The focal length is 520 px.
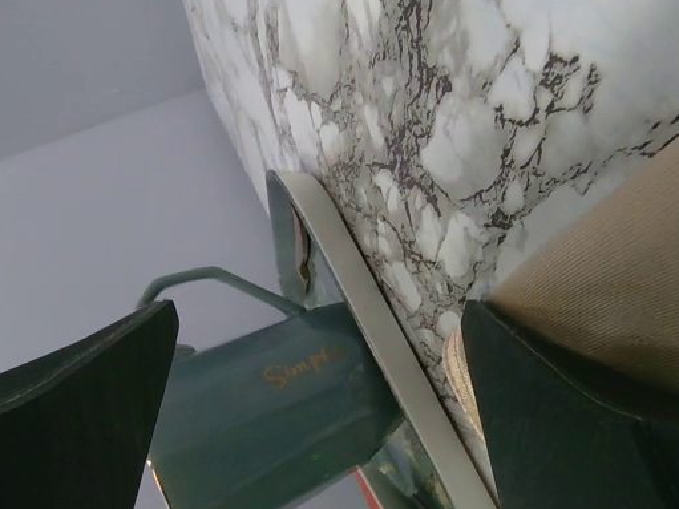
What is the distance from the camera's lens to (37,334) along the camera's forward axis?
51.4 centimetres

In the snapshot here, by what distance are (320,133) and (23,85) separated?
1.319ft

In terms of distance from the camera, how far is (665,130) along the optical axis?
0.071m

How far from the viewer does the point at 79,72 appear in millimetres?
504

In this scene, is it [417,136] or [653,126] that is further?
[417,136]

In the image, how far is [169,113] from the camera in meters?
0.597

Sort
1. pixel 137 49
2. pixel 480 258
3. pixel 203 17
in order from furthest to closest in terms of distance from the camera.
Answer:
pixel 137 49 > pixel 203 17 > pixel 480 258

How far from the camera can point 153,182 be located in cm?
57.1

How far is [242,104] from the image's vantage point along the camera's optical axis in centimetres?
39.3

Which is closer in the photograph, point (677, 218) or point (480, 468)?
point (677, 218)

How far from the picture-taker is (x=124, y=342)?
114 millimetres

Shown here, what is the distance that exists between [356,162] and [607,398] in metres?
0.138

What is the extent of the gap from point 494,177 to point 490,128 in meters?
0.012

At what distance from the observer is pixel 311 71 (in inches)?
8.00

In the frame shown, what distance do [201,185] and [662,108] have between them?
54.4 centimetres

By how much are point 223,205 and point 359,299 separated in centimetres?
37.1

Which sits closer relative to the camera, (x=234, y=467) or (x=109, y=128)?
(x=234, y=467)

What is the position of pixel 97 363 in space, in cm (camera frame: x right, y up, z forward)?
(-4.8, -2.1, 10.2)

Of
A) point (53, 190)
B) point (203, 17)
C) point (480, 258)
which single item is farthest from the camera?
point (53, 190)

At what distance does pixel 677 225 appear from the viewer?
0.226 ft

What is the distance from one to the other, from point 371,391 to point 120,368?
0.129 meters

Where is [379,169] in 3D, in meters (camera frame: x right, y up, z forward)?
(0.014, 0.029, 0.180)

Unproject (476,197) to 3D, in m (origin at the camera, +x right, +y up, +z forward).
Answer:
(0.033, 0.014, 0.126)
